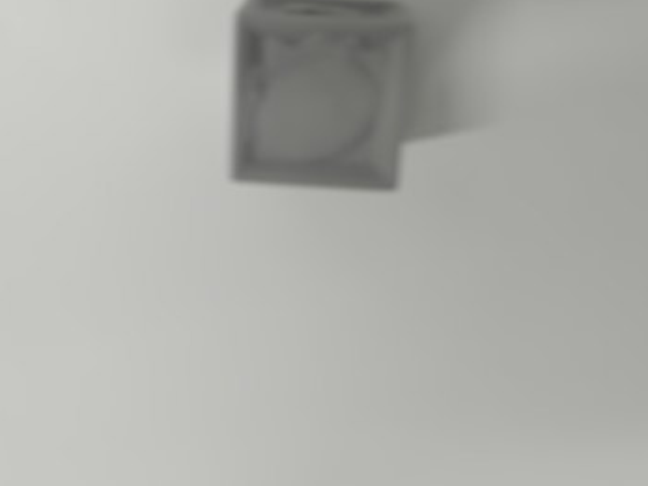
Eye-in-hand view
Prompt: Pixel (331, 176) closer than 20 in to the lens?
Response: yes

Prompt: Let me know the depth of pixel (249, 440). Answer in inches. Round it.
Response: 15 in

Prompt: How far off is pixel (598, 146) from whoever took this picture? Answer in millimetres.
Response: 346 mm

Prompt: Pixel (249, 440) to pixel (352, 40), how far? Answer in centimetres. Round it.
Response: 18 cm

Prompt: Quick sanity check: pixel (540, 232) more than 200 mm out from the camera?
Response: yes

